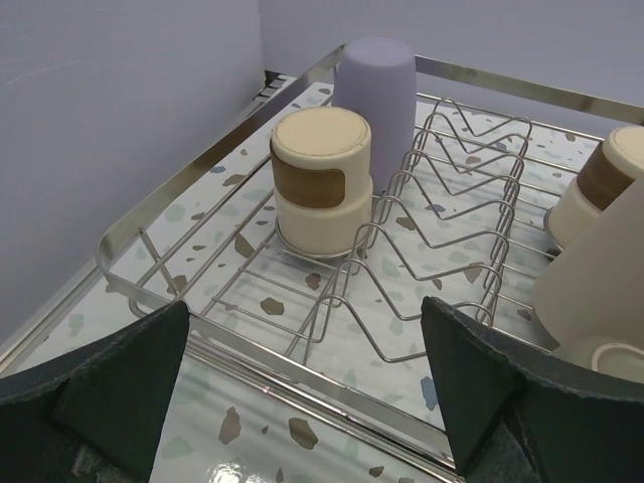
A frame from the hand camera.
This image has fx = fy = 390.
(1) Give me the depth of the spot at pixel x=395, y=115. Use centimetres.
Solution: 31 centimetres, roughly.
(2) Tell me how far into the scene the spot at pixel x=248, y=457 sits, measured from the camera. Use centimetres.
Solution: That's 22 centimetres.
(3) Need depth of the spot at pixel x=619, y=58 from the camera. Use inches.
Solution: The spot at pixel x=619, y=58 sits about 17 inches away.
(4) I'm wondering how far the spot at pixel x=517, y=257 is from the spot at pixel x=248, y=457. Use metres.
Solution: Around 0.26 metres, point to point.
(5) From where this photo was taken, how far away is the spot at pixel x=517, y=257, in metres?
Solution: It's about 0.34 metres away.
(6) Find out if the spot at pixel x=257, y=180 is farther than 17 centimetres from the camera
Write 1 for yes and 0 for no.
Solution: 1
